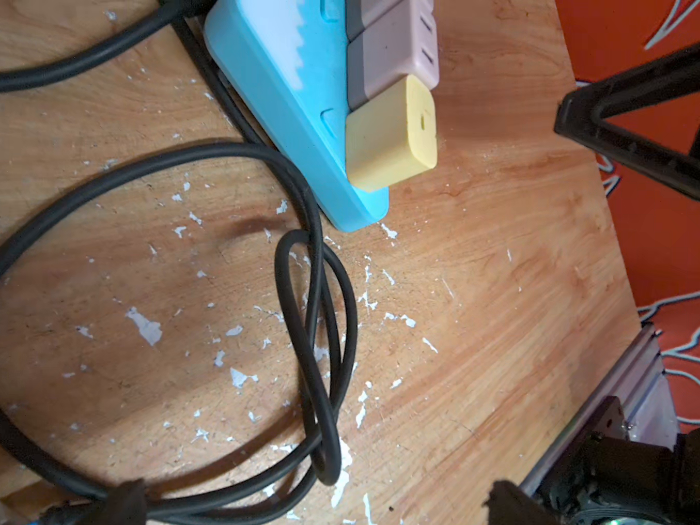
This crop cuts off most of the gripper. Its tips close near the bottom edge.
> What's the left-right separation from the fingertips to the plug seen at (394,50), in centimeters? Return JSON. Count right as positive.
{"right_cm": 4.4}
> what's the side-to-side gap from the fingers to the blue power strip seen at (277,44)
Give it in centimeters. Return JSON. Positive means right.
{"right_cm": -1.7}
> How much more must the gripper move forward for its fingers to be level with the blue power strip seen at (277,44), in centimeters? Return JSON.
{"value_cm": 14.4}
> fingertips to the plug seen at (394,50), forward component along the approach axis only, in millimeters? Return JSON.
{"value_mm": 154}
